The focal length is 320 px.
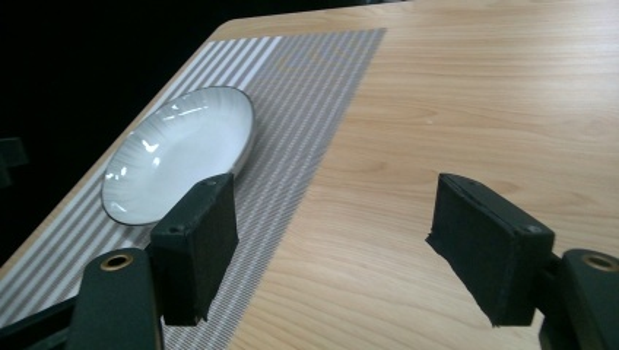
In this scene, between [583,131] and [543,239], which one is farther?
[583,131]

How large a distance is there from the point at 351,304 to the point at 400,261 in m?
0.04

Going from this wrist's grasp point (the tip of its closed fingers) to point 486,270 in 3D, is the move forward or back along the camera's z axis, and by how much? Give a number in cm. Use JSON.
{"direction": "back", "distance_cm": 3.8}

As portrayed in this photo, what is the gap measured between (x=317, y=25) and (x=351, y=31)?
60 mm

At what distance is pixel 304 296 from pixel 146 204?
0.21 metres

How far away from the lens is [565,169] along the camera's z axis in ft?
0.68

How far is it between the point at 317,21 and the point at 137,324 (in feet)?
1.49

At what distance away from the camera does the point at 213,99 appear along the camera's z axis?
0.37 meters

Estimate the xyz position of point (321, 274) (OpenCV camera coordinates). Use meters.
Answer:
(0.009, 0.070, 0.222)

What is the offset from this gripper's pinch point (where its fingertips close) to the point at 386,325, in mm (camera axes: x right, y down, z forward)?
(37, 84, 77)

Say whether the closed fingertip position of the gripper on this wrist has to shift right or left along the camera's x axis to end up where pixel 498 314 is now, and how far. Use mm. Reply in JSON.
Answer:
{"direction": "right", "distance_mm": 34}

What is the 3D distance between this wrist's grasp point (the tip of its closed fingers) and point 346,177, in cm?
15.3

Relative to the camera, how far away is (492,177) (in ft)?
0.72

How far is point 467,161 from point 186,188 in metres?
0.26

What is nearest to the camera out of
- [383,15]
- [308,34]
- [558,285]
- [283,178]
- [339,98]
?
[558,285]

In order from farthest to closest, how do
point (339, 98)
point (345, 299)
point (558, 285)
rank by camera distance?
point (339, 98), point (345, 299), point (558, 285)

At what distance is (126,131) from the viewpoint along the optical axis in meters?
0.44

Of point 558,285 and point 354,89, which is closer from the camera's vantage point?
point 558,285

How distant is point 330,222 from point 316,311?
65 mm

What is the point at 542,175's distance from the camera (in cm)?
20.9

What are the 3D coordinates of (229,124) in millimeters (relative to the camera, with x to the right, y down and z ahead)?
(-88, -56, 356)

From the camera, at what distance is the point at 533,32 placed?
0.29 m

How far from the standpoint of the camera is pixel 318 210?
25.4 centimetres

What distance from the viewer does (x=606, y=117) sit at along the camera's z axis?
217 mm

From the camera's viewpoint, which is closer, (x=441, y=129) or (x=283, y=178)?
(x=441, y=129)

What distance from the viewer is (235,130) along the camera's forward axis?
346mm

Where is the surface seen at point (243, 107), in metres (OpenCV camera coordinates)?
(-0.070, -0.072, 0.337)
